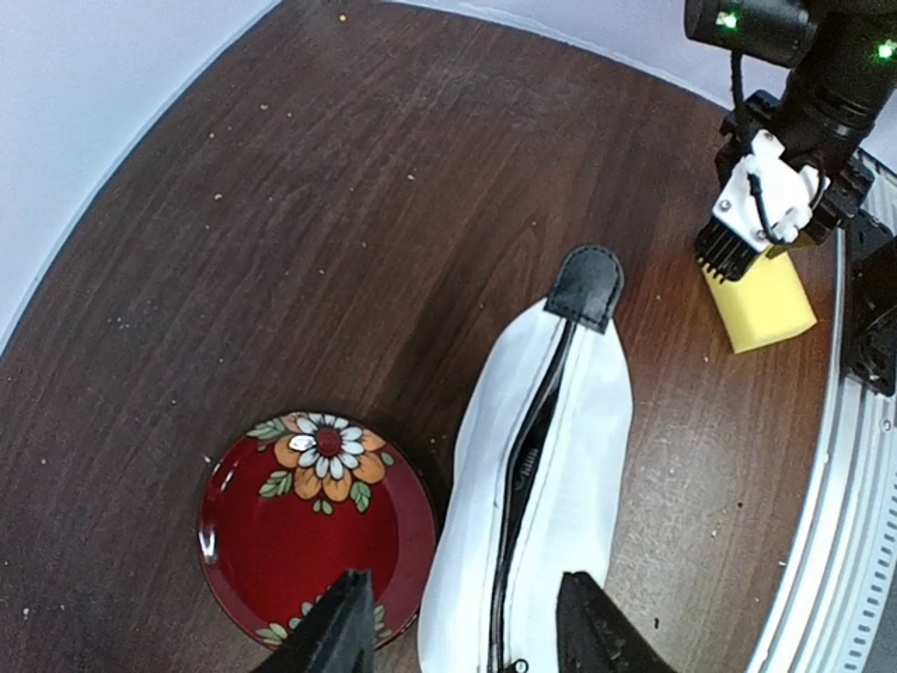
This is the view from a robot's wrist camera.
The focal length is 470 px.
Prompt: With two side-by-side cameras at this spot, which would have the smaller pixel offset between views: the yellow sponge or the zip seen at (527, 445)?
Response: the yellow sponge

Prompt: Which has fewer pixel columns between it and the image's left edge: the zip seen at (527, 445) or the yellow sponge?
Response: the zip

Prompt: If x-coordinates increased from the right edge toward the left edge, would the yellow sponge have a lower x-coordinate than the zip seen at (527, 445)?
Response: yes

Prompt: Towing the zip seen at (527, 445) and the yellow sponge away from the lens together, is the zip seen at (527, 445) the trailing one?
Response: yes

